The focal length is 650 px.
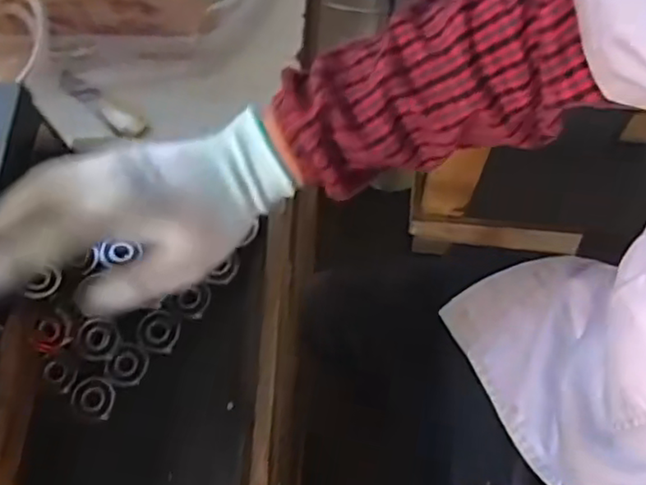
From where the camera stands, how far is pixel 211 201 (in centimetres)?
38.9

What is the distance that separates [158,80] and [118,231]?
257 millimetres

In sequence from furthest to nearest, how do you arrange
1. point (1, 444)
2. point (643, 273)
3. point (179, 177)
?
point (1, 444) > point (179, 177) > point (643, 273)

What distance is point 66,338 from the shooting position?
18.62 inches

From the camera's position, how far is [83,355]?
46.8 centimetres

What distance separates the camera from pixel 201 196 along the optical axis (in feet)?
1.27

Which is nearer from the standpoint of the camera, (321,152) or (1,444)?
(321,152)

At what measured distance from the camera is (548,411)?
453 mm

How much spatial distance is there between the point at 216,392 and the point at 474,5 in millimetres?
366

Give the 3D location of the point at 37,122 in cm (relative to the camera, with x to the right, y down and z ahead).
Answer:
(-21.4, -9.0, 49.0)

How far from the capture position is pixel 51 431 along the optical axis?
1.627ft

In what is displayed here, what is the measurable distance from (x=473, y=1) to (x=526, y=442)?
29.2cm

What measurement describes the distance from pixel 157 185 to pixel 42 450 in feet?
0.80

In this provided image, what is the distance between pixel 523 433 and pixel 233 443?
23.1cm

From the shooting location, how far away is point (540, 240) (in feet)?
3.73

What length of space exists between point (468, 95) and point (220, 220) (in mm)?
163

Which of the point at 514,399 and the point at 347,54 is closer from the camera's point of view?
the point at 347,54

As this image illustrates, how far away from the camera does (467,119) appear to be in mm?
392

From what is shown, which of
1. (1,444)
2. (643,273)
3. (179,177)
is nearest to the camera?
(643,273)

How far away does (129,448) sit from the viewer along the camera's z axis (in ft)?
1.69

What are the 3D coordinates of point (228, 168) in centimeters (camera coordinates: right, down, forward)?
(-5.7, -4.5, 39.6)

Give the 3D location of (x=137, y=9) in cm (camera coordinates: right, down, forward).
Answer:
(-14.9, -18.7, 52.5)

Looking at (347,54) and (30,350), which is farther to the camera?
(30,350)
